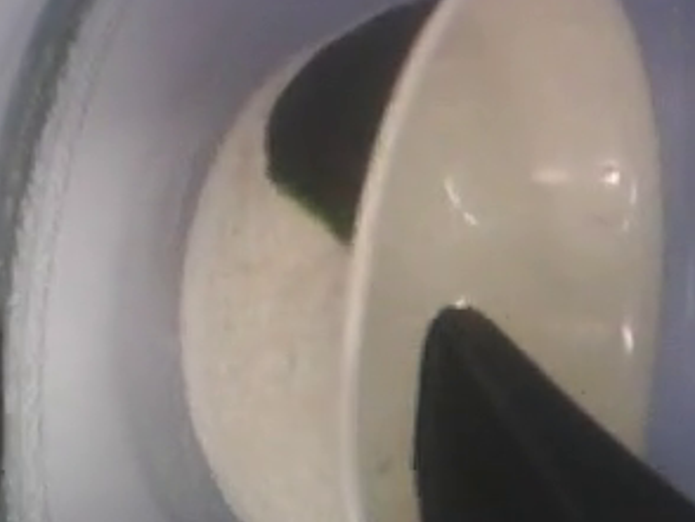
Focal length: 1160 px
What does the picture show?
A close-up of a shiny cream bowl tilted on its side, with a dark gripper finger in front of its inside and another dark shape against its outside.
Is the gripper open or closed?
It is partly open, with its dark fingers on either side of the bowl's wall.
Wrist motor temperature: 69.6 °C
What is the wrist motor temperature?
The wrist motor temperature is 69.6 °C.
How far back from the lens is the point near [98, 74] in m?
0.195 metres
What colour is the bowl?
Cream or off-white.
